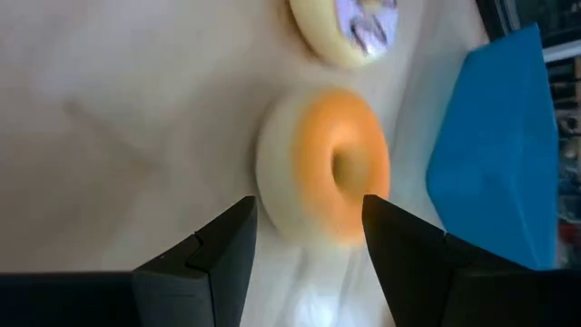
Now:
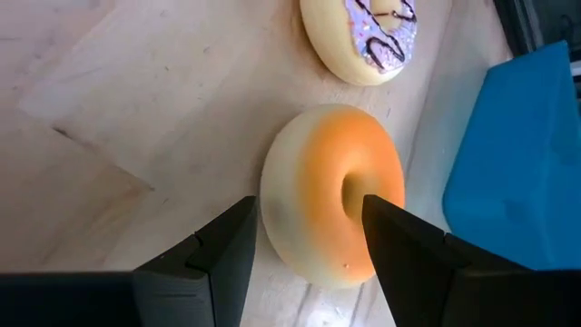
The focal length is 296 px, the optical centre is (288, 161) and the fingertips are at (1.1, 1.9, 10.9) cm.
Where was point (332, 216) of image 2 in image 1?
[323, 188]
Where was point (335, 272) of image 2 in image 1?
[328, 238]
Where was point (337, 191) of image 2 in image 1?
[328, 164]
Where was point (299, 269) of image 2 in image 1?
[295, 237]
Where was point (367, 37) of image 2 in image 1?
[351, 22]
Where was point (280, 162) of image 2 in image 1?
[274, 138]
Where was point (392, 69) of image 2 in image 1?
[375, 52]
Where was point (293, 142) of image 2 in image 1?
[285, 122]
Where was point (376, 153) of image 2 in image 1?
[363, 129]
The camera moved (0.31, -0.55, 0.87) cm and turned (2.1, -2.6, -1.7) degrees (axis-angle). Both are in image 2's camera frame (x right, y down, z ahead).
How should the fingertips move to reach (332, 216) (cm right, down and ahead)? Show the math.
In image 1: (323, 188)
Lens distortion: small
With the camera's turn undone = (323, 188) rotated by (-2.1, 2.6, 1.7) degrees = (336, 200)
Parallax in y = 200 - 216 = -16 px
Pixels from centre = 200 - 161 = 39 px
Depth = (focal length × move down - pixels from centre × move ahead) / parallax = (296 × (-0.55) - 39 × 0.87) / (-16) = (-162.8 - 33.93) / (-16) = -196.73 / (-16) = 12.3 cm
Right of the camera = (x - centre x) × depth / focal length = (332 - 288) × 12.3 / 296 = 1.8 cm
Down from the camera = (y - centre y) × depth / focal length = (216 - 161) × 12.3 / 296 = 2.3 cm
Offset = (right, down, depth) - fingertips = (1.8, 2.3, 12.3) - (1.1, 1.9, 10.9) = (0.7, 0.4, 1.4) cm
Between the fingers? maybe
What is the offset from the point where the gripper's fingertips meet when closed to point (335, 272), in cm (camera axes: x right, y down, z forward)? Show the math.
In image 1: (328, 238)
Lens distortion: small
With the camera's turn undone = (328, 238) rotated by (-2.1, 2.6, 1.7) degrees = (340, 252)
Parallax in y = 252 - 272 = -20 px
Pixels from centre = 252 - 161 = 91 px
Depth = (focal length × move down - pixels from centre × move ahead) / parallax = (296 × (-0.55) - 91 × 0.87) / (-20) = (-162.8 - 79.17) / (-20) = -241.97 / (-20) = 12.1 cm
Right of the camera = (x - centre x) × depth / focal length = (335 - 288) × 12.1 / 296 = 1.9 cm
Down from the camera = (y - centre y) × depth / focal length = (272 - 161) × 12.1 / 296 = 4.5 cm
Offset = (right, down, depth) - fingertips = (1.9, 4.5, 12.1) - (1.1, 1.9, 10.9) = (0.8, 2.6, 1.2) cm
Between the fingers? no
